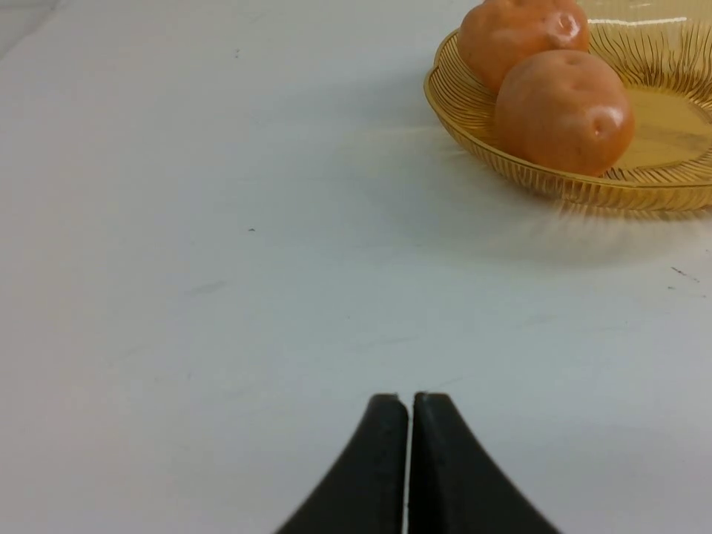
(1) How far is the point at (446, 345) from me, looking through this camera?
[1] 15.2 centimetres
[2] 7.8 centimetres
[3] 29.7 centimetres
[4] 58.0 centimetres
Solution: 3
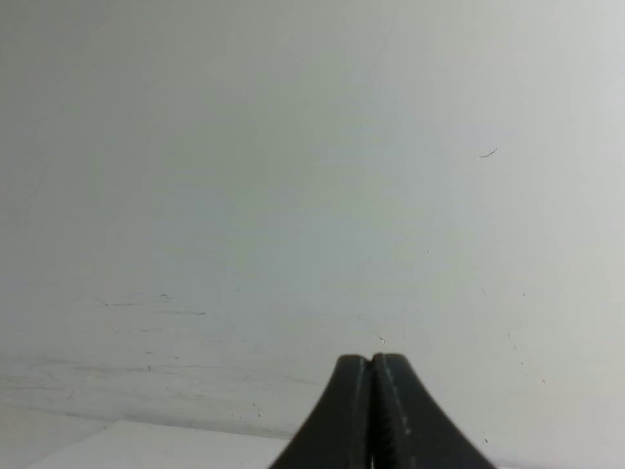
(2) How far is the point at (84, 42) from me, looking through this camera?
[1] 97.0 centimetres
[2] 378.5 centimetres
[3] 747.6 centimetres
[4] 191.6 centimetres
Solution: 1
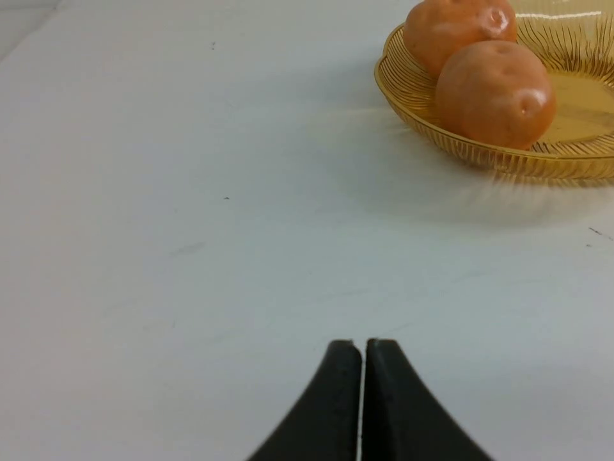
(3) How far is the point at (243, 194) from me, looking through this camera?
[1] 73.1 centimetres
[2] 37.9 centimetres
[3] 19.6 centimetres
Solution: 2
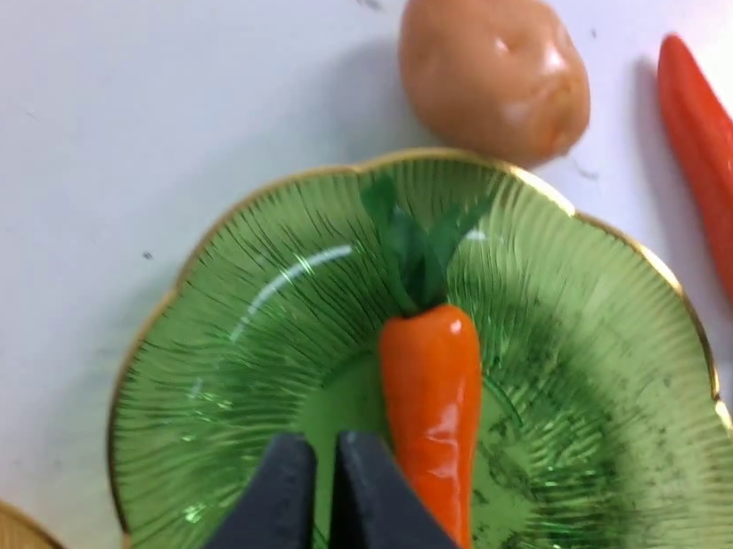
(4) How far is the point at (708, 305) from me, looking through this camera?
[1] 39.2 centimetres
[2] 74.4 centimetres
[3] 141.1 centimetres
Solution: 1
